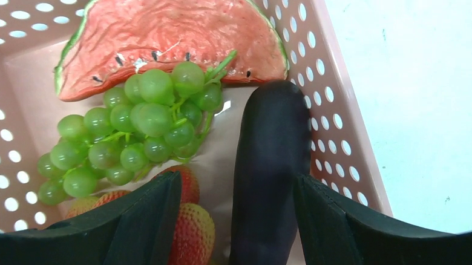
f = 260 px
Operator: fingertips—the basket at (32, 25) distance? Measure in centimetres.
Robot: 16.2 cm
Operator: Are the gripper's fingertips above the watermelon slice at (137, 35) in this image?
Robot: no
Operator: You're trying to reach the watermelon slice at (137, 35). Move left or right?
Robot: left
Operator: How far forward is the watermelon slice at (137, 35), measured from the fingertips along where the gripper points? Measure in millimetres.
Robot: 72 mm
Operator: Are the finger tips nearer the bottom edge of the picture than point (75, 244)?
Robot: no
